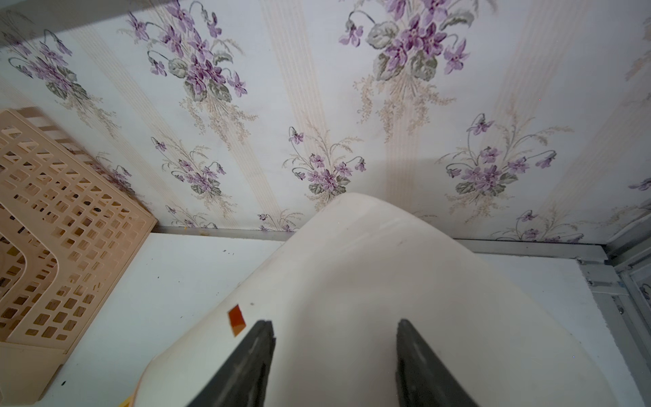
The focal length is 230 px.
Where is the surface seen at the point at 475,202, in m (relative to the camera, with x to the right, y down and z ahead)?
(0.216, 0.001, 0.334)

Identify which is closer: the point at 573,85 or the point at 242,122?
the point at 573,85

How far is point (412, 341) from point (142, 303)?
0.517 m

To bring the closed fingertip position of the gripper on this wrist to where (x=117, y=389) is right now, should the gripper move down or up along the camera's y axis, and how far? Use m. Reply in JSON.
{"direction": "down", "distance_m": 0.211}

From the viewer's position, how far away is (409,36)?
0.204m

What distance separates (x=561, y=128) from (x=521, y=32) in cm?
11.5

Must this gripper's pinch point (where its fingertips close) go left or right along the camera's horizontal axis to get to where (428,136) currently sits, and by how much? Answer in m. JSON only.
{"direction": "right", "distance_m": 0.119}

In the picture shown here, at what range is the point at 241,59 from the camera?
244 mm

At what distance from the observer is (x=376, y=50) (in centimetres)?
21.6

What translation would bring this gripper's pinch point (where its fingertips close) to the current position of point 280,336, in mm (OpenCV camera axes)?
(-27, 21, 35)

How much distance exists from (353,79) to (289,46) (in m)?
0.071

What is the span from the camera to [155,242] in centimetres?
49.8

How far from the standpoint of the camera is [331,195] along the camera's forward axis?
0.375 metres

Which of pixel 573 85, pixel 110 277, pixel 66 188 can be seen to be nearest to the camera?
pixel 573 85

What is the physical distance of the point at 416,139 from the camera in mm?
277

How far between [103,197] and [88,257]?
0.344 feet

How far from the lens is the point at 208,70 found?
10.20 inches

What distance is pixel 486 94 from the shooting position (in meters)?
0.228

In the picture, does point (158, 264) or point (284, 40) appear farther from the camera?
point (158, 264)

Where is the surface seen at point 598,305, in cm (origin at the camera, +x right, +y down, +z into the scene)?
(36.0, 13.0, 30.3)

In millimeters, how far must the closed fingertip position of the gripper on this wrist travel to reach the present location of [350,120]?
230

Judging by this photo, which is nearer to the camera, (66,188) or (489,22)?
(489,22)

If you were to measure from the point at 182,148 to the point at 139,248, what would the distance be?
0.286m

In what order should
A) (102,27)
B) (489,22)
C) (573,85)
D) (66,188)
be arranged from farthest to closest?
1. (66,188)
2. (102,27)
3. (573,85)
4. (489,22)

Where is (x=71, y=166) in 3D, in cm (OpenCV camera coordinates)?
(-43.6, -5.5, 38.6)

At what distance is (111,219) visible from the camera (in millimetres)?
446

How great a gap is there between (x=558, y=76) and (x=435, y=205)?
188 millimetres
